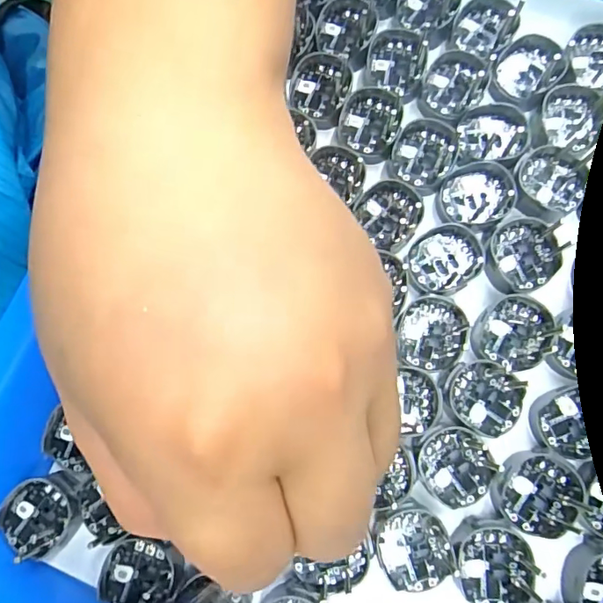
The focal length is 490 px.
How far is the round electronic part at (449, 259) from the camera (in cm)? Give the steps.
Endpoints: (405, 260), (484, 260)
True size: about 3.1 cm
Size in pixels = 484 - 405 = 79 px
Depth = focal length * true size / size in pixels = 490 * 3.1 / 79 = 19.2 cm
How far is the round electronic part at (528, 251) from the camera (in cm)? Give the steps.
Endpoints: (487, 246), (571, 246)
True size: about 3.2 cm
Size in pixels = 571 - 487 = 84 px
Depth = focal length * true size / size in pixels = 490 * 3.2 / 84 = 18.7 cm
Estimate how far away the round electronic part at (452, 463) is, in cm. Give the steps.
Endpoints: (427, 437), (484, 495)
True size: about 2.9 cm
Size in pixels = sqrt((484 - 427)^2 + (495 - 437)^2) = 81 px
Depth = focal length * true size / size in pixels = 490 * 2.9 / 81 = 17.5 cm
